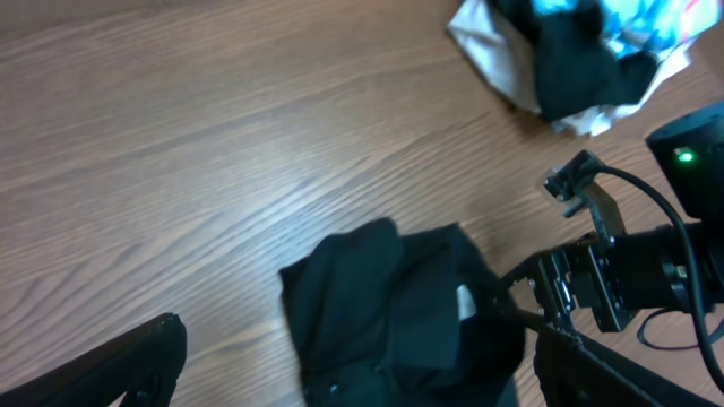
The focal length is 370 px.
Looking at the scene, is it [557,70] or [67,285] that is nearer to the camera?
[67,285]

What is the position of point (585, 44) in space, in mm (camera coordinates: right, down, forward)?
(260, -188, 427)

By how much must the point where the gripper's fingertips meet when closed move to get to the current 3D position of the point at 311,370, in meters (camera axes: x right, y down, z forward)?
(-0.046, 0.116, 0.235)

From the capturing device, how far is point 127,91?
387mm

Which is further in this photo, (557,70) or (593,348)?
(557,70)

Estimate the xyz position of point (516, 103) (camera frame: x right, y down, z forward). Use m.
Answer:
(0.214, -0.142, 0.513)

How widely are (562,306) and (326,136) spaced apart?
0.30m

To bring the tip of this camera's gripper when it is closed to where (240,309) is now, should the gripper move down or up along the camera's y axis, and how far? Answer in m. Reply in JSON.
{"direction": "down", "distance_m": 0.069}

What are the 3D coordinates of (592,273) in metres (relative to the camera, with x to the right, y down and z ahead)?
(0.165, 0.049, 0.263)

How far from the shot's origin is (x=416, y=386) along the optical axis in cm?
35.2

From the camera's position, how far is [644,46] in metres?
0.42

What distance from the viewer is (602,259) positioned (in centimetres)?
26.8

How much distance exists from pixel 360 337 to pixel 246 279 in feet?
0.42

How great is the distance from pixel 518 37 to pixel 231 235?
1.386 ft

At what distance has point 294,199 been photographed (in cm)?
40.4

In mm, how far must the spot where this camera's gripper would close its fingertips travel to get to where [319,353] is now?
259

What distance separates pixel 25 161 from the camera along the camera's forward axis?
345 mm

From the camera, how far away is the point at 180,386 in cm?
33.1

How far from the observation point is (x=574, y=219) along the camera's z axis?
498 millimetres

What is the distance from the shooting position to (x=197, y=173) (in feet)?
1.26

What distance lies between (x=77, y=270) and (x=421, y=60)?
1.505 feet

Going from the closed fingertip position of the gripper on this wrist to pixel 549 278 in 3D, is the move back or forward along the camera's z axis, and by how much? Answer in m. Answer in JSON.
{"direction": "forward", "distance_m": 0.173}

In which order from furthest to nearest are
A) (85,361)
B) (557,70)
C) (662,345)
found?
(662,345) → (557,70) → (85,361)

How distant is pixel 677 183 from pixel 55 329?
49.5 centimetres

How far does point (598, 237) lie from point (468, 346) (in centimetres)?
16.6

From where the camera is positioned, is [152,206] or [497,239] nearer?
[152,206]

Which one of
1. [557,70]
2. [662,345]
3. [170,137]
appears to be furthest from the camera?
[662,345]
